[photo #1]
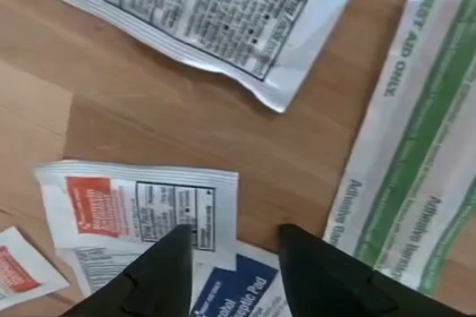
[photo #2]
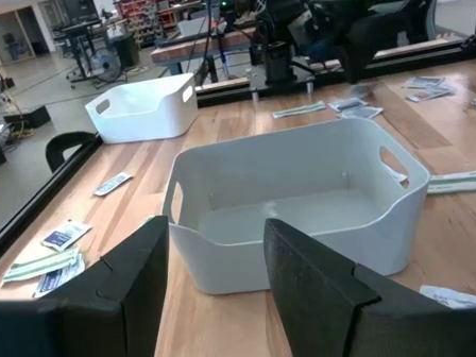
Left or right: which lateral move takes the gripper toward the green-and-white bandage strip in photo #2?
left
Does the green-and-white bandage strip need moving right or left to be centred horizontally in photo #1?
left
